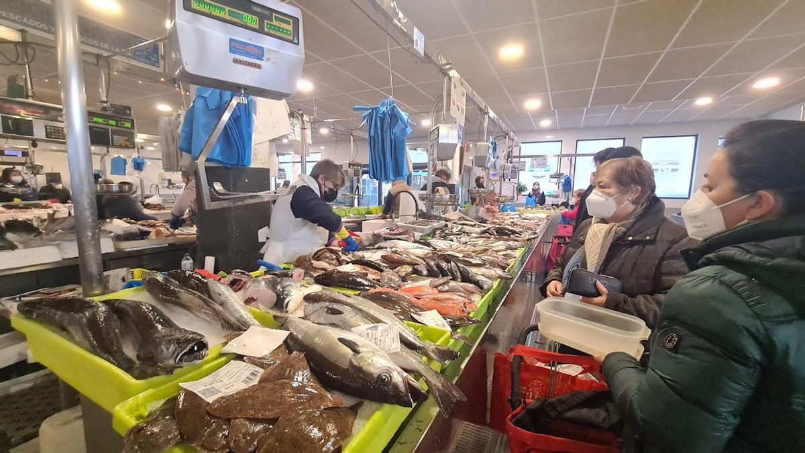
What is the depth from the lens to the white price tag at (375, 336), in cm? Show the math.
Opposite edges: (359, 325), (400, 351)
Physical size across the view: about 16.4 cm
Size in the image = sqrt((400 - 359)^2 + (351 - 325)^2) = 49 px
Focal length: about 330 px
Distance = focal length * physical size / size in the image = 330 * 16.4 / 49 = 110.4 cm
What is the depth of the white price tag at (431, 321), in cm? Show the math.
Opposite edges: (411, 315), (450, 326)
Physical size across the view: about 18.2 cm
Size in the image = sqrt((450 - 411)^2 + (326 - 315)^2) = 41 px
Distance = focal length * physical size / size in the image = 330 * 18.2 / 41 = 146.5 cm
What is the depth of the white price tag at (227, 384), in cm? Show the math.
Opposite edges: (179, 385), (264, 370)
Physical size across the view: about 23.5 cm
Size in the image = sqrt((264 - 179)^2 + (385 - 370)^2) = 86 px
Distance = focal length * physical size / size in the image = 330 * 23.5 / 86 = 90.2 cm
